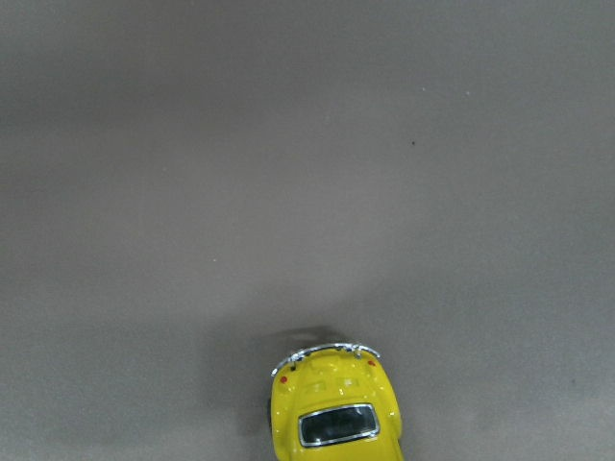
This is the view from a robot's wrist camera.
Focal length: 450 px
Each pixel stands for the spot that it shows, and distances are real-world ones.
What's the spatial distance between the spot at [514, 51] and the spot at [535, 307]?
about 113 mm

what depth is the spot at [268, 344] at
about 183 mm

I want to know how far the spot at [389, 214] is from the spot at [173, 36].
about 125 mm

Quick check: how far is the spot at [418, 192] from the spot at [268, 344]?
about 90 mm

